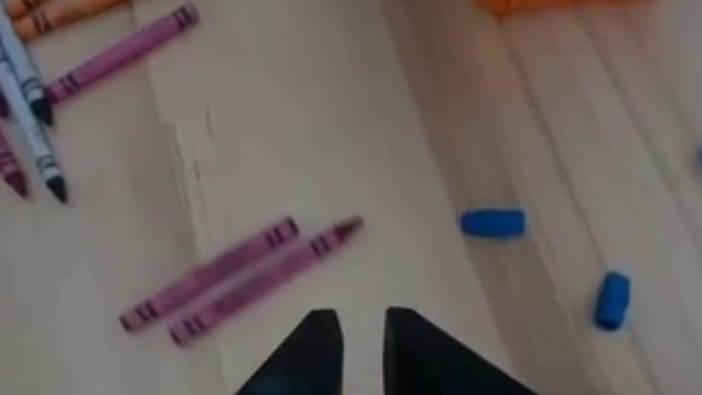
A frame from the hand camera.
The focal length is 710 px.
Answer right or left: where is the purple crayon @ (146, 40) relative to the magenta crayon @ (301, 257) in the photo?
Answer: left
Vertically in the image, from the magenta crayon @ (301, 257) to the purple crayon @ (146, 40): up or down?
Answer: up
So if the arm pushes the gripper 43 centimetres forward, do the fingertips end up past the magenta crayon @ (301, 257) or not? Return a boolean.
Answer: true
